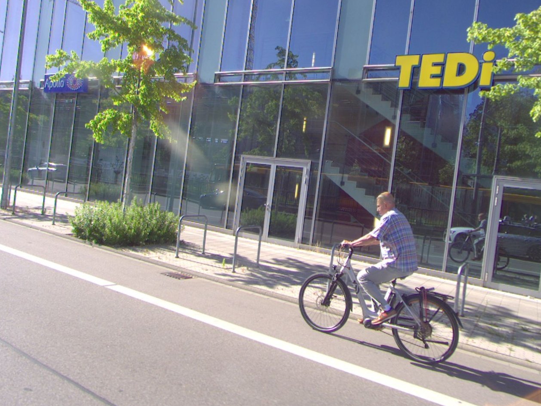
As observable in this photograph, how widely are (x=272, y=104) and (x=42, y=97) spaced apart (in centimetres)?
1050

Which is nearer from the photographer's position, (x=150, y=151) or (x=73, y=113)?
(x=150, y=151)

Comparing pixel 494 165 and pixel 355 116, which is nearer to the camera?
pixel 494 165

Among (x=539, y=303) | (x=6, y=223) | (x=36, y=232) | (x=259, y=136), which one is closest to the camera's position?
(x=539, y=303)

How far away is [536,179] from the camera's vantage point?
29.4ft

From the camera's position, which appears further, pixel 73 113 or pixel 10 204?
pixel 73 113

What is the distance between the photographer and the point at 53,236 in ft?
32.6

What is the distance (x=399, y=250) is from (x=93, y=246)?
23.3 feet

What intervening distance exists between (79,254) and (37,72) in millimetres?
14567

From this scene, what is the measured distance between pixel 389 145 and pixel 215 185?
34381 millimetres

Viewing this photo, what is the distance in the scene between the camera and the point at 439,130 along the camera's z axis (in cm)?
1007

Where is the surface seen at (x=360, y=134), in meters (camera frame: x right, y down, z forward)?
(3.00, -2.18, 14.04)

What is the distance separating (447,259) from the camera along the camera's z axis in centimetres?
984

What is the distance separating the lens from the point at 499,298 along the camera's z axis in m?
8.32

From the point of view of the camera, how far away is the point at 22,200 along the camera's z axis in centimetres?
1667

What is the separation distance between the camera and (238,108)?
13171 millimetres

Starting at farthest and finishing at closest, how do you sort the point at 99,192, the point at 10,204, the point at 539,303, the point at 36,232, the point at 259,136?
the point at 99,192
the point at 259,136
the point at 10,204
the point at 36,232
the point at 539,303

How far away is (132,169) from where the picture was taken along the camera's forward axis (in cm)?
1045

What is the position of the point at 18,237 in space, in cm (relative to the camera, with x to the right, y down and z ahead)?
(-543, 71, 926)

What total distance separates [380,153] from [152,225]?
764 centimetres

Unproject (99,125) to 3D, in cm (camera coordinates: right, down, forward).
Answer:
(-444, -195, 1109)

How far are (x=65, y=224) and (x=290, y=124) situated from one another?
8691 mm

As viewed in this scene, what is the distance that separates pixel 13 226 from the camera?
1071cm
